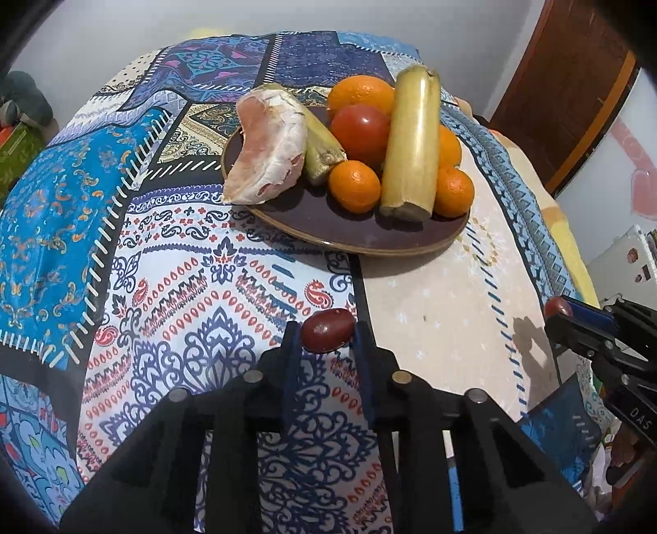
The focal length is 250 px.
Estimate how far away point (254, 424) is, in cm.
6.4
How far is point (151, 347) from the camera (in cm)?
10.4
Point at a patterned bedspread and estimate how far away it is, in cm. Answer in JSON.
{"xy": [173, 296], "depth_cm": 11.9}
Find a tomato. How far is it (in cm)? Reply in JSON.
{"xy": [360, 130], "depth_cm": 15.1}
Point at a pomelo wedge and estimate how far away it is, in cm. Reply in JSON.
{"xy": [269, 146], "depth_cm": 12.0}
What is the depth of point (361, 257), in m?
0.15
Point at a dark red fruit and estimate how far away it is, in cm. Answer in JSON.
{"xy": [327, 337], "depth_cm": 11.4}
